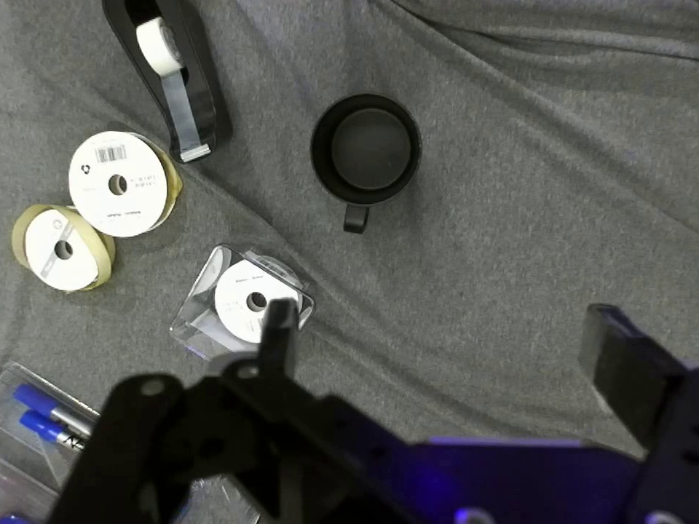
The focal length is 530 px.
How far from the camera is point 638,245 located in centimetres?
46.5

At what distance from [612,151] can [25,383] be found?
0.633 m

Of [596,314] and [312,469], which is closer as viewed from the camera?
[312,469]

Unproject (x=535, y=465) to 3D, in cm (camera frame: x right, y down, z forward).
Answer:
(3.2, 3.5, 9.1)

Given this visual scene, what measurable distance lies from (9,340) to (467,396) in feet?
1.617

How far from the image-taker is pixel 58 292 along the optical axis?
56.3cm

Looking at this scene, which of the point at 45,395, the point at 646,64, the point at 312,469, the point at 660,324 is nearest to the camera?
the point at 312,469

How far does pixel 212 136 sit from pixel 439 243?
8.86 inches

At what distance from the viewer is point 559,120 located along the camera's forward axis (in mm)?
452

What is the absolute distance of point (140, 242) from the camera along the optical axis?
53.9 centimetres

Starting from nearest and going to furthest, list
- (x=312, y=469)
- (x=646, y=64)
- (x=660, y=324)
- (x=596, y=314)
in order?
(x=312, y=469) < (x=596, y=314) < (x=646, y=64) < (x=660, y=324)

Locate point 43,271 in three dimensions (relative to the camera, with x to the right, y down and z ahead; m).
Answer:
(-0.310, 0.010, 0.540)

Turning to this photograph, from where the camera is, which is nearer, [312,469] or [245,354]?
[312,469]

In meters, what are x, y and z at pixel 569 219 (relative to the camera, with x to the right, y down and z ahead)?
(0.193, -0.037, 0.471)

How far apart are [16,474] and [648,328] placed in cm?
66.4

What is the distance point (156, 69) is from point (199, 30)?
0.199 feet

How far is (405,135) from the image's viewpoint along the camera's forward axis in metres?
0.465

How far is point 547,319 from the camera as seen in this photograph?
49.3 cm

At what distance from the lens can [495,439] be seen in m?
0.530

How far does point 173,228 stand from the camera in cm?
53.1

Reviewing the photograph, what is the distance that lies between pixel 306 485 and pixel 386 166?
398 mm

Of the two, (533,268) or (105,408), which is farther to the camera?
(533,268)

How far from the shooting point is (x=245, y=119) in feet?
1.628
